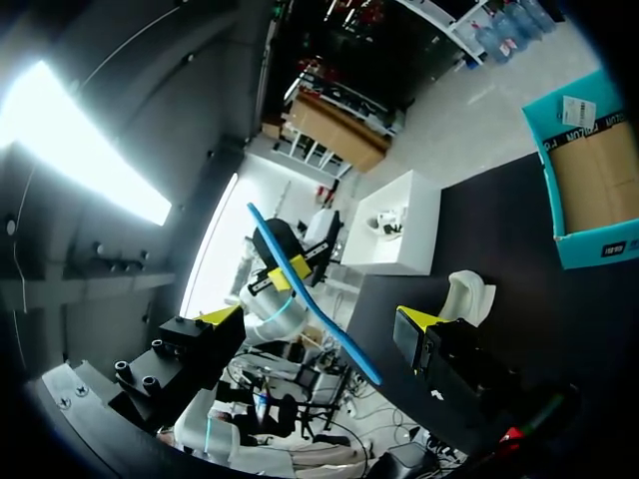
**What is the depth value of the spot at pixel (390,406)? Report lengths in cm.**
114.8 cm.

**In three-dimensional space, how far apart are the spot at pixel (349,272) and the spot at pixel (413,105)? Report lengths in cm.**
289.4 cm.

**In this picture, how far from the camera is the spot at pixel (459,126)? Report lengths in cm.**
164.3 cm.

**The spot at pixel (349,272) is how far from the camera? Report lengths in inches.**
107.0 in.

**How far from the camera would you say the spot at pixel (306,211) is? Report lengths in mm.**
5065 mm.

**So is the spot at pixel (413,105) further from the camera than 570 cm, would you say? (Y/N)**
N.

